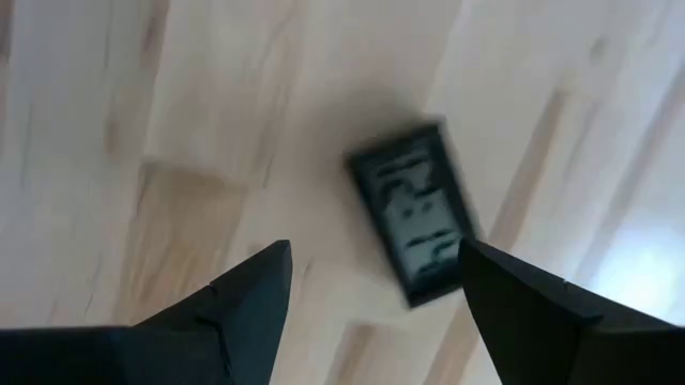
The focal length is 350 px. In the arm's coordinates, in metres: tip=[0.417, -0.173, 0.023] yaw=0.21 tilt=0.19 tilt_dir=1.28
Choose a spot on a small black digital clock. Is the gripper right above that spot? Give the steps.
Small black digital clock: at (402, 172)
Spot straight below the gripper: (376, 237)
Error right in the image: about 0.008 m
Error up in the image: about 0.023 m
Image right, in the arm's axes = (cos(yaw), sin(yaw)) = (cos(0.21), sin(0.21)) = (0.978, 0.208)
Image up, in the arm's axes = (-sin(yaw), cos(yaw)) = (-0.208, 0.978)
Move = error right * image right + error up * image up = 0.008 * (0.978, 0.208) + 0.023 * (-0.208, 0.978) = (0.003, 0.024) m
Target = tip + move = (0.417, -0.173) + (0.003, 0.024) = (0.420, -0.149) m
Length of the move = sqrt(0.003^2 + 0.024^2) = 0.024 m
Lined up (within 0.02 m)? 0.024 >= 0.02, so no
